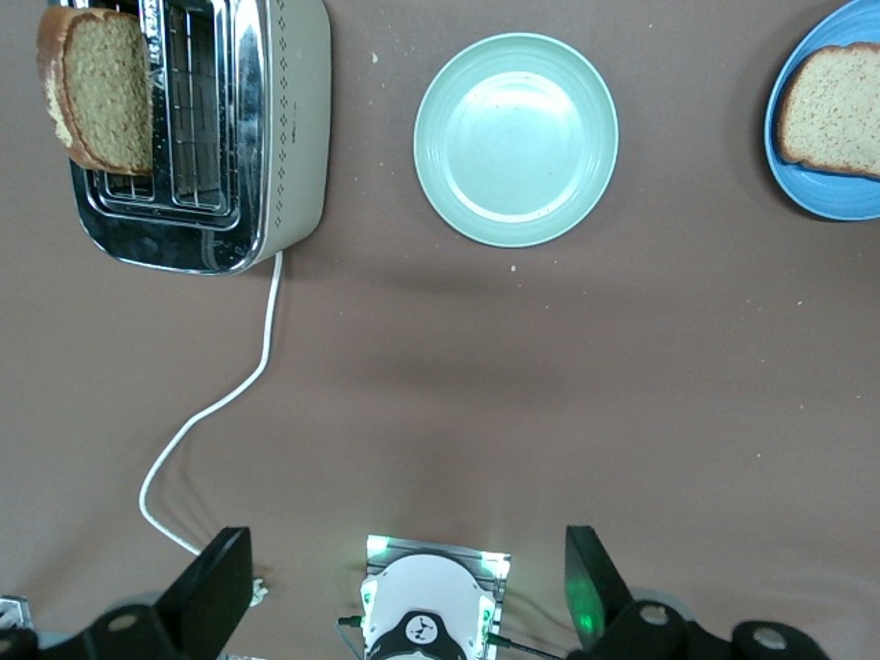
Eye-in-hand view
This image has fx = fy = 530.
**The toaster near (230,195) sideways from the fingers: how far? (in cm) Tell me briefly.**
Around 15.0 centimetres to the left.

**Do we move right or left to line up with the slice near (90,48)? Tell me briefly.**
Hmm, left.

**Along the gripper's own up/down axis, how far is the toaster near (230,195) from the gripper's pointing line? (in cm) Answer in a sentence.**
That's 14.6 centimetres up, gripper frame.

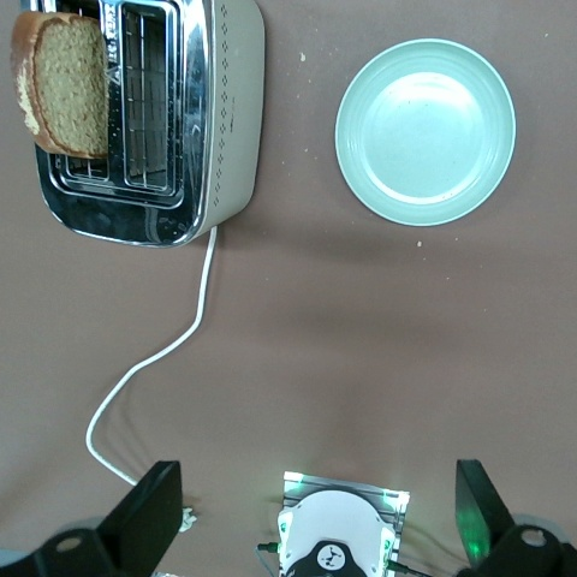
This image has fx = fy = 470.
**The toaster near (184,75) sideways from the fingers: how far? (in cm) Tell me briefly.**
Around 12.1 centimetres to the left.

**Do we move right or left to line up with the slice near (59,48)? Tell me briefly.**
Hmm, left.

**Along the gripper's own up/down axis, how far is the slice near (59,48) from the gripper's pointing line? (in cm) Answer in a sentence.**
That's 22.8 centimetres up, gripper frame.

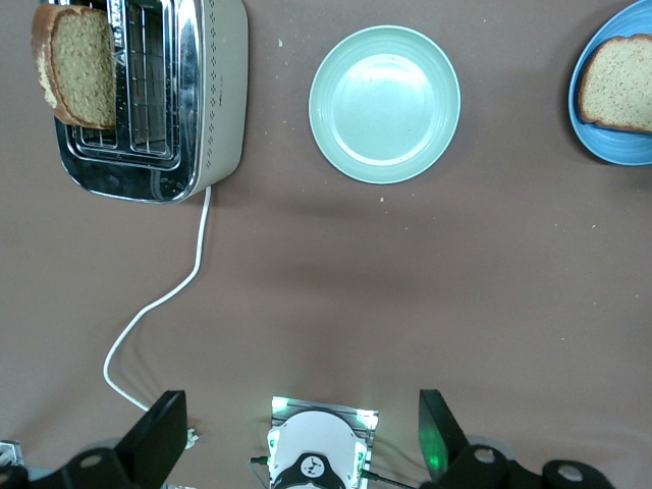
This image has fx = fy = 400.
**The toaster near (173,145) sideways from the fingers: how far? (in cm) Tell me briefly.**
Around 14.7 centimetres to the left.

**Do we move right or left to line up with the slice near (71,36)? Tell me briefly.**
Hmm, left.

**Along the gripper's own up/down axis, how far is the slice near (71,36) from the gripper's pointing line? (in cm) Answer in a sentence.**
That's 23.3 centimetres up, gripper frame.

